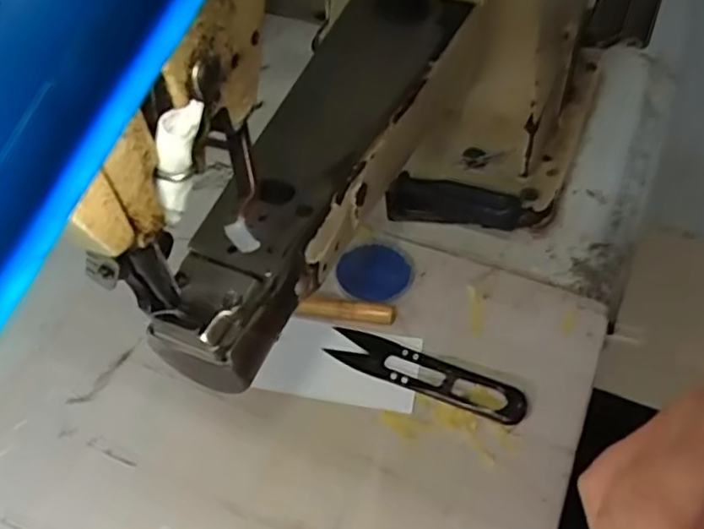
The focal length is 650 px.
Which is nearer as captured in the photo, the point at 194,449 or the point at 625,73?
the point at 194,449

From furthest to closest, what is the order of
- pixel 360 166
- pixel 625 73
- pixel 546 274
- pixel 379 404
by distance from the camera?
pixel 625 73, pixel 546 274, pixel 379 404, pixel 360 166

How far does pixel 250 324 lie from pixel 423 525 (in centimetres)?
16.3

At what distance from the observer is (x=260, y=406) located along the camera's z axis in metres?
0.368

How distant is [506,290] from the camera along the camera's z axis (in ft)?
1.356

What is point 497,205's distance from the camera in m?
0.420

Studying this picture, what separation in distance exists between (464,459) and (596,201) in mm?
210

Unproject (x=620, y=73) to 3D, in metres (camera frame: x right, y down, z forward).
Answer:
(0.232, -0.164, 0.557)

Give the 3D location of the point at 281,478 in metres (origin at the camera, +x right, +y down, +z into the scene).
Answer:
(-0.038, 0.114, 0.346)

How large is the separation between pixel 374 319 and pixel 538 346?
0.101m

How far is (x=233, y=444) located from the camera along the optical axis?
35.5 centimetres

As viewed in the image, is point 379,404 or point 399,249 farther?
point 399,249

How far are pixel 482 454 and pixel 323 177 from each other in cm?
18.3

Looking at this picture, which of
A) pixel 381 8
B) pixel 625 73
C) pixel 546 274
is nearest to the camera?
pixel 381 8

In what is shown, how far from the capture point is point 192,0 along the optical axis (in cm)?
8.3

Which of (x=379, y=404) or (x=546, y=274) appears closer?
(x=379, y=404)

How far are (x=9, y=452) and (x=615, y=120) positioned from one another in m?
0.573

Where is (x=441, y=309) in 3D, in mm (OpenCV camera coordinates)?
(56, 28, 406)

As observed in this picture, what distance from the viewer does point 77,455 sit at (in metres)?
0.353

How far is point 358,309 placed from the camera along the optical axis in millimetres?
399

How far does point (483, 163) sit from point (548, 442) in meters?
0.192

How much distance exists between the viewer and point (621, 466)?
0.201 meters

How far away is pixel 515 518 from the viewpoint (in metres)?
0.339
